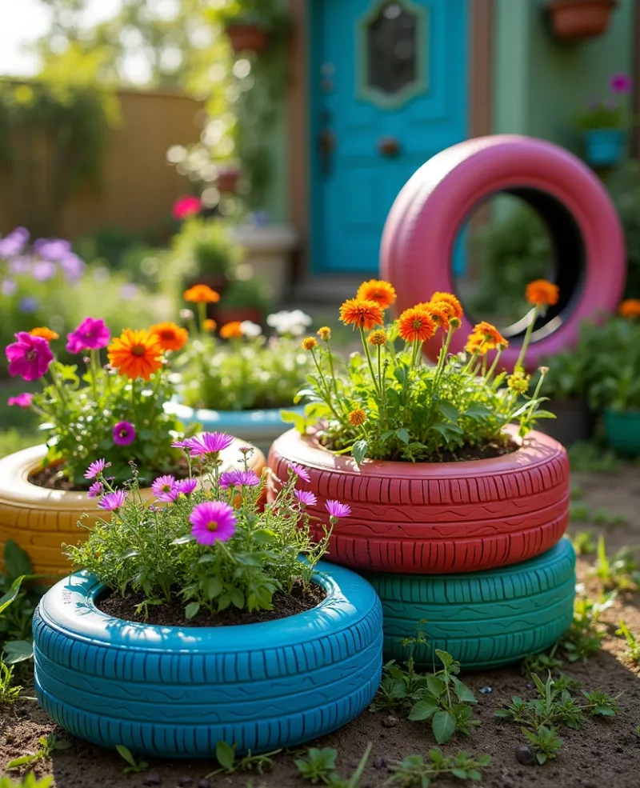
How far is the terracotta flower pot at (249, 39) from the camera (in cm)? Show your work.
Edges: (226, 35), (269, 35)
Physical span ≈ 38.5 cm
Span in the image = 269 - 226 = 43 px
Focal length ≈ 930 px
Depth = focal length · physical span / span in the image = 930 · 38.5 / 43 = 832.7 cm
